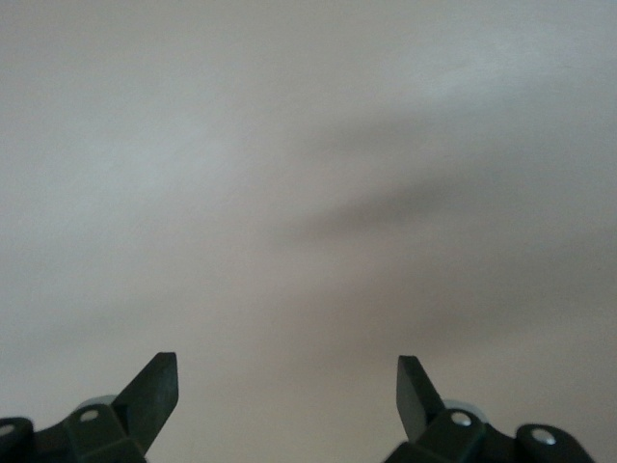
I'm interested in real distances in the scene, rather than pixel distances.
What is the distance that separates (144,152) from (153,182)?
33 mm

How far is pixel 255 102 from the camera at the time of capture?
39.4cm

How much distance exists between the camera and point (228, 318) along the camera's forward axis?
44.4 cm

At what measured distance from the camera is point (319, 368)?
1.532 feet

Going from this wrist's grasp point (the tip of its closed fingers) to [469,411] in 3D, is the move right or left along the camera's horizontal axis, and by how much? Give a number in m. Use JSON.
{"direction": "right", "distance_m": 0.056}

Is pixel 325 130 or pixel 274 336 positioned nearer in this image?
pixel 325 130

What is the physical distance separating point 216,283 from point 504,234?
34.7 cm

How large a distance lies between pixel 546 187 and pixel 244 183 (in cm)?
35.1

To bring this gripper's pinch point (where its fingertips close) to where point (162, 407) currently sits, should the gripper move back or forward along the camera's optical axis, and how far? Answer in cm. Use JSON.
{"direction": "back", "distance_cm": 2.9}

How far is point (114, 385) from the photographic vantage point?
45.2 centimetres

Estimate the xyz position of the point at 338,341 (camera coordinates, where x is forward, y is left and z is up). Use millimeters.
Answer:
(461, -34, -131)

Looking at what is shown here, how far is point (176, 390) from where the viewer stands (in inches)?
5.92

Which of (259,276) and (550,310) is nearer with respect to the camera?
(259,276)

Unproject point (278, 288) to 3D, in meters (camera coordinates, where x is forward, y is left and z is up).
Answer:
(0.440, 0.039, -0.063)

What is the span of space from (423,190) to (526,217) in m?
0.133

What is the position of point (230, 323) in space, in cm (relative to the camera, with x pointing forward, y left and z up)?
(44.6, 9.6, -10.5)

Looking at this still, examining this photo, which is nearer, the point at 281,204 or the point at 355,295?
the point at 281,204

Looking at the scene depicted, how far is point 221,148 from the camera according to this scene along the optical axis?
401 mm

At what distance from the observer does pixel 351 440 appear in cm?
49.3

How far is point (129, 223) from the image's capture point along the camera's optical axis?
1.352 feet

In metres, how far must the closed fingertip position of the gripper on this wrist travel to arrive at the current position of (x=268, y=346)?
0.303

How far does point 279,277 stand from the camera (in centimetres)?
43.8

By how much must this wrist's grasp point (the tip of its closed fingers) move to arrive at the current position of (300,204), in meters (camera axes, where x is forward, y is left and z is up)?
(0.256, 0.002, 0.098)

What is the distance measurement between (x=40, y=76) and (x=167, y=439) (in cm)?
44.2

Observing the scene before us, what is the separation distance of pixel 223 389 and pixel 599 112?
551 millimetres
